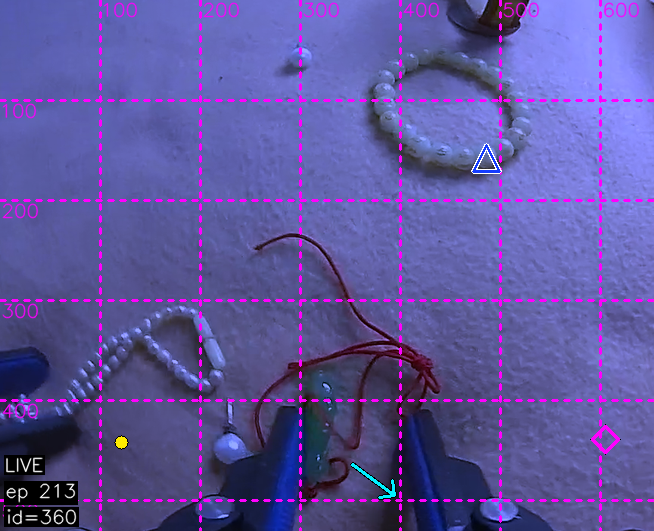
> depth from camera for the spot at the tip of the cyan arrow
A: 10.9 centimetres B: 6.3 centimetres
A
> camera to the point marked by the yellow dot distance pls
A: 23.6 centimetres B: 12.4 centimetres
B
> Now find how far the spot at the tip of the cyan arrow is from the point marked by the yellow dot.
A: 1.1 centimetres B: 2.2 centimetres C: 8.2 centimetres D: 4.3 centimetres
C
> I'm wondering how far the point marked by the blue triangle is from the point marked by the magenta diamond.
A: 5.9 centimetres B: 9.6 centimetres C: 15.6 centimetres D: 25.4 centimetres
B
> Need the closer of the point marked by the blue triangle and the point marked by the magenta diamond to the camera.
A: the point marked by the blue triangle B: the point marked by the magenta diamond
B
